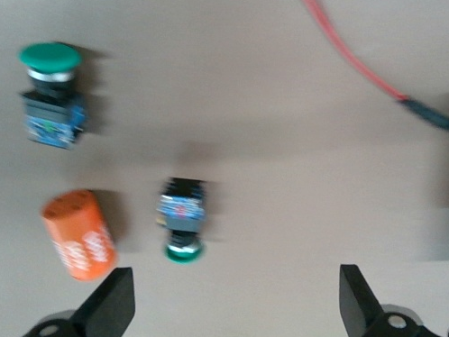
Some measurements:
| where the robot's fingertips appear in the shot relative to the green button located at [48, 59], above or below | below |
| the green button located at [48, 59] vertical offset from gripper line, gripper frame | 0.114 m up |
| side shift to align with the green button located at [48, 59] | 0.144 m left |
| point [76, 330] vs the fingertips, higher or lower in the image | lower |
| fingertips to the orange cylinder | 0.217 m |
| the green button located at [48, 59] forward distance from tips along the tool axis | 0.098 m |
